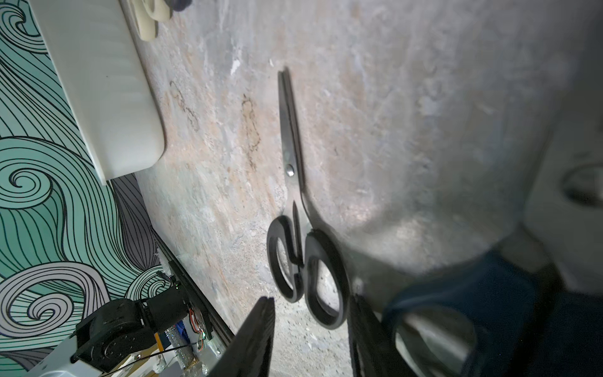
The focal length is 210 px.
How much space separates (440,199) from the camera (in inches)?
2.37

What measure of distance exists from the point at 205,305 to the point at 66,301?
1.595 ft

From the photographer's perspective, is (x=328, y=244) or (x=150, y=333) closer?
(x=328, y=244)

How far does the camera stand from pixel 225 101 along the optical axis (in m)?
0.13

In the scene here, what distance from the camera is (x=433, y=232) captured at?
64mm

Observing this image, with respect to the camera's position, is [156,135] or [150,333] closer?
[156,135]

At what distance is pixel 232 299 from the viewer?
9.56 inches

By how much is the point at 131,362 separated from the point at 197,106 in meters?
0.43

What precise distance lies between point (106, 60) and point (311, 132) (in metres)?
0.24

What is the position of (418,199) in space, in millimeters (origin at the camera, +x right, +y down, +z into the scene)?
(36, 3, 65)

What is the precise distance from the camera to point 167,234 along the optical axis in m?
0.44

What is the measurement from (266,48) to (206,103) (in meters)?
0.08

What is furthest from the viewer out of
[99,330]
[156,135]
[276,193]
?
[99,330]

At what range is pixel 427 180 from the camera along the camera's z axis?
0.201 feet

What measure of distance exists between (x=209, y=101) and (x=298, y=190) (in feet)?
0.30

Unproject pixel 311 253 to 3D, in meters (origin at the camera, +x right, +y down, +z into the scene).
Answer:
(0.005, 0.028, 0.100)

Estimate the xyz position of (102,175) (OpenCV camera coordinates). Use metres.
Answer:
(-0.204, -0.013, 0.222)

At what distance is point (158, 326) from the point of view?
0.38 m

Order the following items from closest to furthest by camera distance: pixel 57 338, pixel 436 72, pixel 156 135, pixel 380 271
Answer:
pixel 436 72
pixel 380 271
pixel 156 135
pixel 57 338

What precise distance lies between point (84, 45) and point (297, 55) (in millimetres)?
232

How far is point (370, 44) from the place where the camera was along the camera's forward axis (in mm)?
61

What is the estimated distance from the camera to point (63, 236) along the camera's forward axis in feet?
1.73

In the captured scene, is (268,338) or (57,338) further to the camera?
(57,338)
